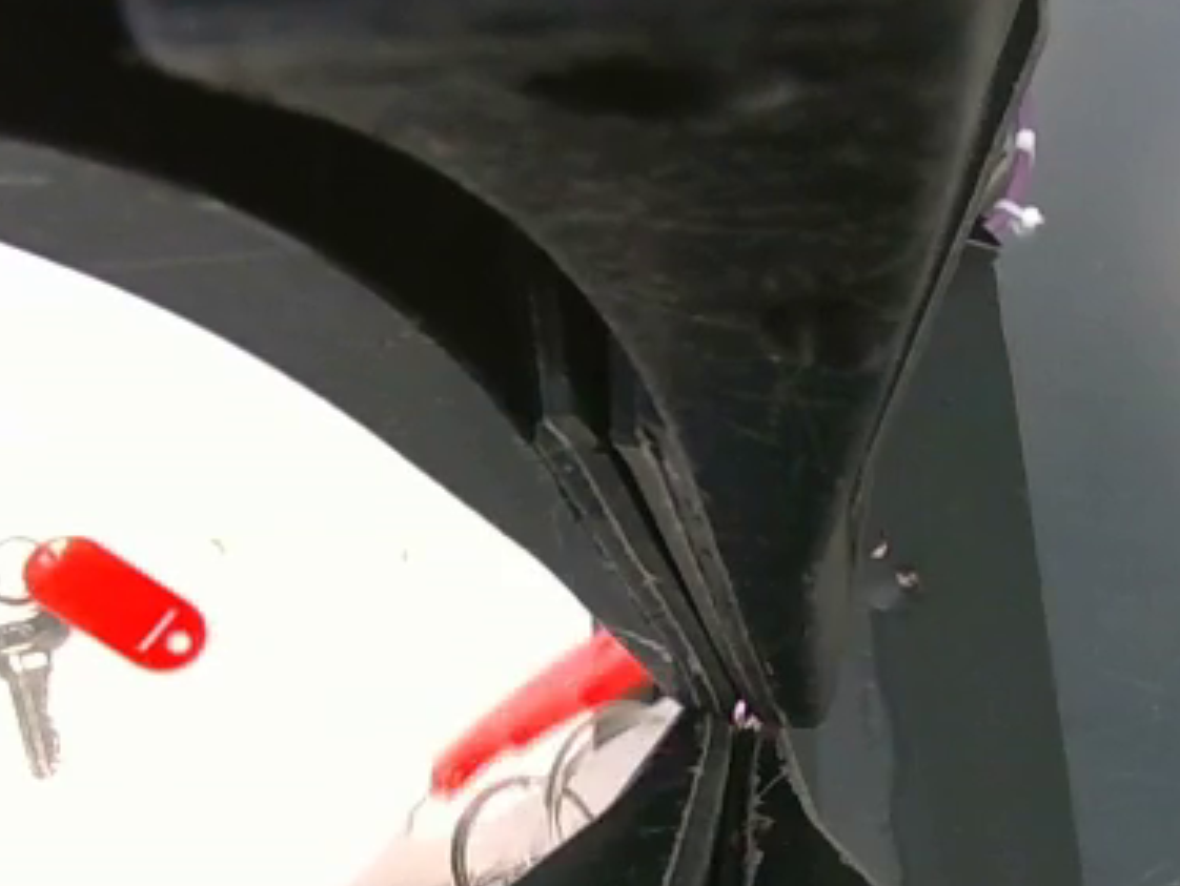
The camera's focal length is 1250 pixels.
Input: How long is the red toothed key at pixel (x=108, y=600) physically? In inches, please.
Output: approximately 1.9 in
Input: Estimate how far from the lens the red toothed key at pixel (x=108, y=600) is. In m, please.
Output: approximately 0.330 m
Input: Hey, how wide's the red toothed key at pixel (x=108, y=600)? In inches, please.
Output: approximately 0.8 in
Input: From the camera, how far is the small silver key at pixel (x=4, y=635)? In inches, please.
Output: approximately 12.6 in
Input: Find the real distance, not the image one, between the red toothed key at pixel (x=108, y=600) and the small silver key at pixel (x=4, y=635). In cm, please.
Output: approximately 2.6 cm
